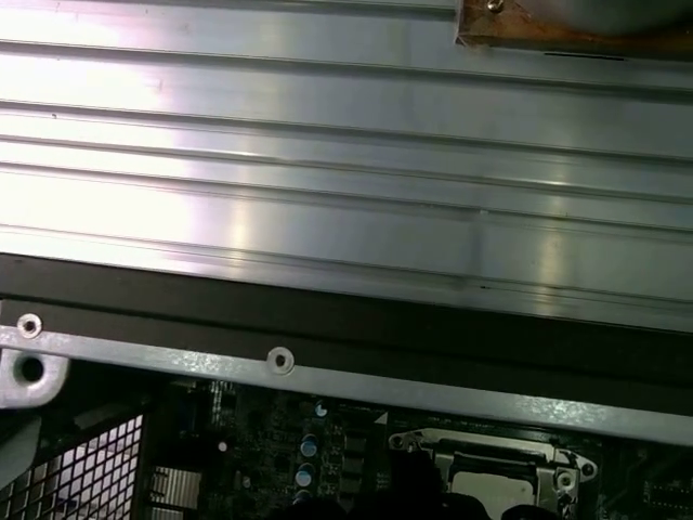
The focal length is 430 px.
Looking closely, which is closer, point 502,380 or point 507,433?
point 502,380

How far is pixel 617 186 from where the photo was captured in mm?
246

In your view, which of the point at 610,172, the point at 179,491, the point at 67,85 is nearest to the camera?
the point at 179,491

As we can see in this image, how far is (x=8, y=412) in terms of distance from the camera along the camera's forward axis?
0.307 ft

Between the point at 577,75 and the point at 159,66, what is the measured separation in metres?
0.252

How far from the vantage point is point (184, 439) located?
22.2 centimetres

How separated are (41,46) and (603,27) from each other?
34.0cm

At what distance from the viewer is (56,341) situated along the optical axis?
0.083 metres

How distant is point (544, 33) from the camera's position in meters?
0.241

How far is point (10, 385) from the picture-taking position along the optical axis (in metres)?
0.085

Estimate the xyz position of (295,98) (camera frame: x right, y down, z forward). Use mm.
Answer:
(-31, -101, 261)

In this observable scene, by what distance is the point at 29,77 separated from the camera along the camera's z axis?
276 millimetres

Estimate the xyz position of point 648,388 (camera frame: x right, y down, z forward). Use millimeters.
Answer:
(52, 21, 73)

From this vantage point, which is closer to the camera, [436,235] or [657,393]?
[657,393]

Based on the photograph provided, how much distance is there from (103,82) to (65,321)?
24.8 centimetres

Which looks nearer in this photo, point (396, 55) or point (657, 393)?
point (657, 393)

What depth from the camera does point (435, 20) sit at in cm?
25.5

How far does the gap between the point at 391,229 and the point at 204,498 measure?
0.573 feet

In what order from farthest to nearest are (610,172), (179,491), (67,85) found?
(67,85)
(610,172)
(179,491)

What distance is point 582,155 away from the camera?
24.8 centimetres

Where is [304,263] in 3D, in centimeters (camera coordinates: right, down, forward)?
(-2.6, 0.0, 26.5)

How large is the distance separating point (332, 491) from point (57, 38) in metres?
0.321

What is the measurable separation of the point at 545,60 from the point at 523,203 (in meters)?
0.084
